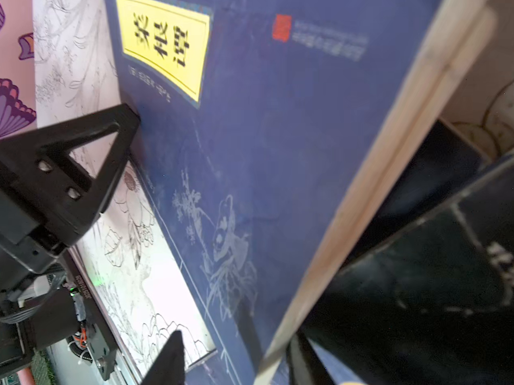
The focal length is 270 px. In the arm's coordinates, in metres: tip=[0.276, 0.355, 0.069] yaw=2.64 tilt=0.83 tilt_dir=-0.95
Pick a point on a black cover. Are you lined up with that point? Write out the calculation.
Black cover: pixel (481, 290)
Spot straight below the gripper: (252, 330)
Offset right in the image ≈ 0.061 m
Offset up in the image ≈ 0.032 m
Image right, in the arm's axes = (cos(yaw), sin(yaw)) = (cos(2.64), sin(2.64)) = (-0.877, 0.481)
Image up, in the arm's axes = (-sin(yaw), cos(yaw)) = (-0.481, -0.877)
Move = offset right · image right + offset up · image up = 0.061 · (-0.877, 0.481) + 0.032 · (-0.481, -0.877) = (-0.069, 0.001) m
Goal = tip + move = (0.276, 0.355) + (-0.069, 0.001) = (0.207, 0.356) m
Length of the move = √((-0.069)² + 0.001²) = 0.069 m
Lined up (within 0.02 m)? 0.069 ≥ 0.02, so no
